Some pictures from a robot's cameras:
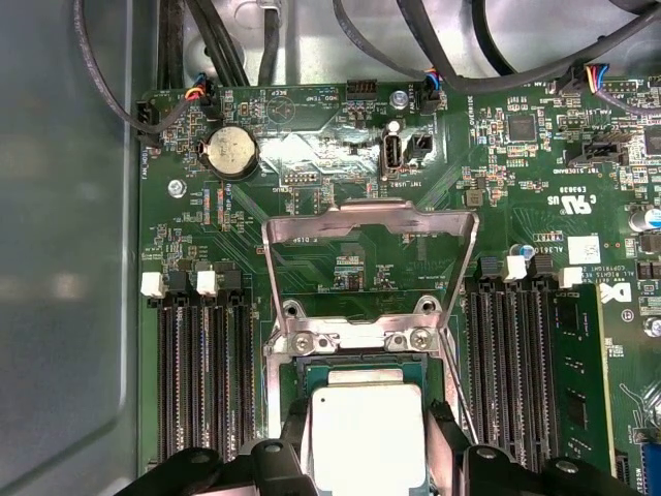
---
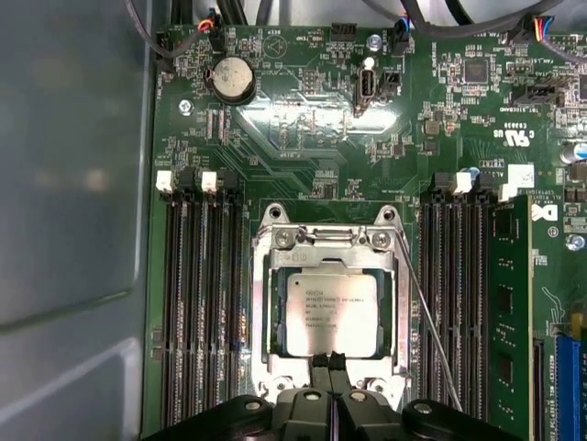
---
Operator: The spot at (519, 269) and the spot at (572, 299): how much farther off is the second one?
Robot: About 2.6 cm
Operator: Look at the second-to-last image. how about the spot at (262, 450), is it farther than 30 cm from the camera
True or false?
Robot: False
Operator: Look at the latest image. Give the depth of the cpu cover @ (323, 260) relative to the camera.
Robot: About 17.1 cm
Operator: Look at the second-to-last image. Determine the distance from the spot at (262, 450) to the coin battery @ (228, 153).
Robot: About 11.3 cm
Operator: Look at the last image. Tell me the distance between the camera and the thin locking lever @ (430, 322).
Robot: About 17.4 cm
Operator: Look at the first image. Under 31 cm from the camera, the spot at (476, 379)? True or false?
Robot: True
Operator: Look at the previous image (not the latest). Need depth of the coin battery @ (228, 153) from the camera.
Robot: About 16.6 cm
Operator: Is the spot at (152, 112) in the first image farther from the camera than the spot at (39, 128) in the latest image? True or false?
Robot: True
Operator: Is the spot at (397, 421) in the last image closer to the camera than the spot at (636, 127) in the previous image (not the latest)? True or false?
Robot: True
